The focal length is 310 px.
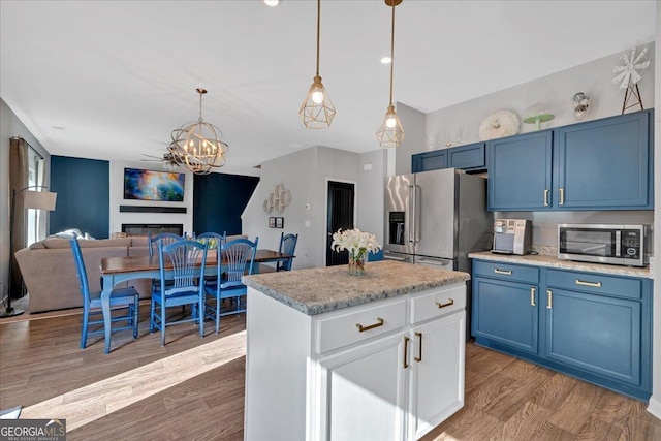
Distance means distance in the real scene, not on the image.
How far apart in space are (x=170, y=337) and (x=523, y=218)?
151 inches

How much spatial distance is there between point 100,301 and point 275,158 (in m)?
5.18

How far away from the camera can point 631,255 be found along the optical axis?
7.41 ft

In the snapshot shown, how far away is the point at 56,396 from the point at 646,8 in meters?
4.95

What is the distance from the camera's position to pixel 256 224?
8250 millimetres

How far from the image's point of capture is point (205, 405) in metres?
2.02

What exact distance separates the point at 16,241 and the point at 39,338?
2217 mm

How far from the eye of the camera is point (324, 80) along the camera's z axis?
10.9ft

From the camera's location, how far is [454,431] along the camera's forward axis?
5.94 feet

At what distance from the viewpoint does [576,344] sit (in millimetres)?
2389

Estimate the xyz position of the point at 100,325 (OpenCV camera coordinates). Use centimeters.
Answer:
(-254, 117, 338)

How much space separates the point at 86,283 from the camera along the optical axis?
272 centimetres

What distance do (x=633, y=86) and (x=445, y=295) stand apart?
2.59 meters

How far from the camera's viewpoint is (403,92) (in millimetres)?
3572

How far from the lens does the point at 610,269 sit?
2221mm

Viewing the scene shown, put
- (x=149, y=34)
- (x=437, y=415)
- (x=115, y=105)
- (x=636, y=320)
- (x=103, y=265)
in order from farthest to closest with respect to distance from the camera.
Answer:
1. (x=115, y=105)
2. (x=103, y=265)
3. (x=149, y=34)
4. (x=636, y=320)
5. (x=437, y=415)

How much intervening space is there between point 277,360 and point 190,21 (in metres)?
2.52

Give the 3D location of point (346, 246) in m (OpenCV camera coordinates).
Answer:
(0.09, 0.15, 1.74)

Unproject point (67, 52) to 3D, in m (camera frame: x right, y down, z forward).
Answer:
(-2.39, -1.53, 2.78)

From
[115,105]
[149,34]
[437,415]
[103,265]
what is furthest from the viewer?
[115,105]

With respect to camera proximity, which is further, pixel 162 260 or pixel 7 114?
pixel 7 114

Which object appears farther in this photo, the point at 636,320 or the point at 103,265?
the point at 103,265

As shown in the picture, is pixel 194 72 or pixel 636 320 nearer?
pixel 636 320
